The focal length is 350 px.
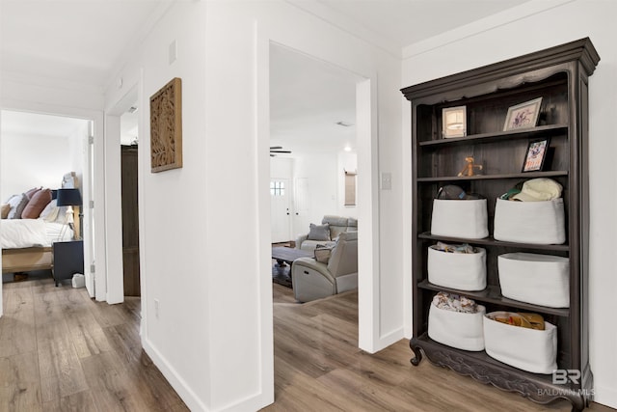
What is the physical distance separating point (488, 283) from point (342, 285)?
2.01m

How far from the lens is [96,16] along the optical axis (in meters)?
2.29

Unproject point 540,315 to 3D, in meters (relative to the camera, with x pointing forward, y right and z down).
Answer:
(2.12, 1.42, 0.67)

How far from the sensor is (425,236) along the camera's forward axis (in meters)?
2.36

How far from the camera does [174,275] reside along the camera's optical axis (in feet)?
6.80

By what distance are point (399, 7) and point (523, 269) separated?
5.77ft

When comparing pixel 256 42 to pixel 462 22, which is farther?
pixel 462 22

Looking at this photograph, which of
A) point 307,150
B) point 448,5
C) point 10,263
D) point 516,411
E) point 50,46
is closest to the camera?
point 516,411

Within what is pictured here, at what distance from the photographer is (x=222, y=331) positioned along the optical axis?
5.75 ft

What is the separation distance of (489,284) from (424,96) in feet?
4.41

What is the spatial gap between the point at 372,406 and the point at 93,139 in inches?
149

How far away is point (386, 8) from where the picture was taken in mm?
2221

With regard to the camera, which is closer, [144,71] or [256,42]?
[256,42]

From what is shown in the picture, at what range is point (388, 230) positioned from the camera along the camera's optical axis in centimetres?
268

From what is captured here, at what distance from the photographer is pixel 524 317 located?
2.06 meters

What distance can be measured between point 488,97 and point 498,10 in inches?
21.9

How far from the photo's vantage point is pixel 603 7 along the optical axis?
1.92 m

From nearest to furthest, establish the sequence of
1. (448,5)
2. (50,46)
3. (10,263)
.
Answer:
(448,5), (50,46), (10,263)

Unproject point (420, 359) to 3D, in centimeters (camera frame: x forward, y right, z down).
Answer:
(238, 77, 105)

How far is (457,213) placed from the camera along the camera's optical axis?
2.20m

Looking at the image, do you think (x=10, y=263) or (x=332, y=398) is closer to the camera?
(x=332, y=398)

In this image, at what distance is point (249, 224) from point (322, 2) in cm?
144

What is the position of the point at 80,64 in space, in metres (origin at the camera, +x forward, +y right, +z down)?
(3.13, -2.06, -1.28)
